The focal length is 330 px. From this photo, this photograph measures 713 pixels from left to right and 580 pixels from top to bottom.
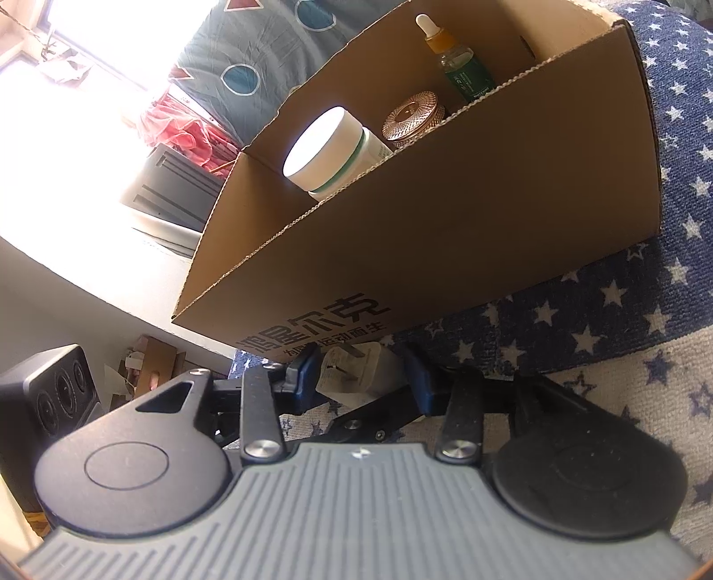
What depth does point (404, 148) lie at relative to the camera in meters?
0.099

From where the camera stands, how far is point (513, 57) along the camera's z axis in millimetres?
228

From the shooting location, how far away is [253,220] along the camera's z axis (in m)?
0.337

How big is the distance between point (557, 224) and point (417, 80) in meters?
0.215

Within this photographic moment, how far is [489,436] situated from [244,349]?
0.218 metres

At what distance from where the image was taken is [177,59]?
1.421 m

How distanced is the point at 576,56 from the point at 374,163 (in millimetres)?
130

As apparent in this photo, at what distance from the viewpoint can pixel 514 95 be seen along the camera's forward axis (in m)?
0.079

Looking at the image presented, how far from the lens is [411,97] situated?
0.284 m

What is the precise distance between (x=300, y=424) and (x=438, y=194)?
0.709 feet

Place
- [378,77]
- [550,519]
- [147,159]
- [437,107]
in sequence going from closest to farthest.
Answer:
[550,519], [437,107], [378,77], [147,159]

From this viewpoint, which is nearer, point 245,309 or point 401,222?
point 401,222

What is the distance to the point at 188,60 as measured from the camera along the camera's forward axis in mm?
1430

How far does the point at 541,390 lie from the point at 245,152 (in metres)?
0.374

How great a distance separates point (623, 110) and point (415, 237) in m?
0.097

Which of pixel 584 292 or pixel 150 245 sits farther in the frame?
pixel 150 245

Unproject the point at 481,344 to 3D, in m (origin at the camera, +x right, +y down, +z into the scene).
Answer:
(0.069, 0.040, 0.178)

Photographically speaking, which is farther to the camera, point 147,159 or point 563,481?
point 147,159

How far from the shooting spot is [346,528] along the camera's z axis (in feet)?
0.129

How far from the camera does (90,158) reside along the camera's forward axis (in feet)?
4.835

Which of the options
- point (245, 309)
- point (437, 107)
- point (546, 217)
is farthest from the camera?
point (437, 107)

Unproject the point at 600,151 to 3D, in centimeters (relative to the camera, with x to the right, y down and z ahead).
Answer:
(8.4, -4.3, 8.9)

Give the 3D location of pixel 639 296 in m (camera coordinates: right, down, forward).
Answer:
(0.137, 0.011, 0.121)
